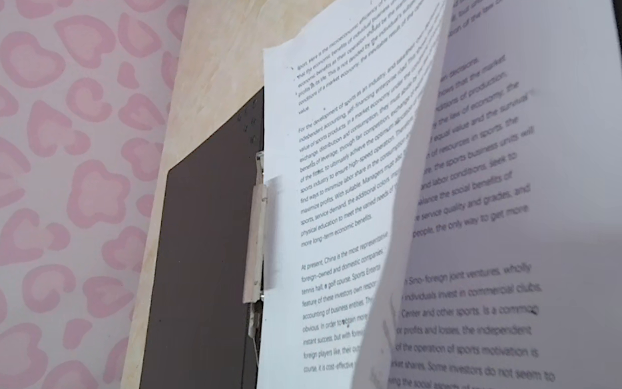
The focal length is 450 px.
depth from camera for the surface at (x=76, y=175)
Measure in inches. Roughly 25.3 inches.
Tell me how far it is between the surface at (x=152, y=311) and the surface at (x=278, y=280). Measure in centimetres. Close to 26.9 centimetres.
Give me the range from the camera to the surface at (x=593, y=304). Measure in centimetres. Its depth is about 12.5 centimetres.
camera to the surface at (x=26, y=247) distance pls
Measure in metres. 0.601 metres, roughly.
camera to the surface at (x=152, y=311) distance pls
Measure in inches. Somewhere near 19.3 inches.
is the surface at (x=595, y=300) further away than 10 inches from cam no
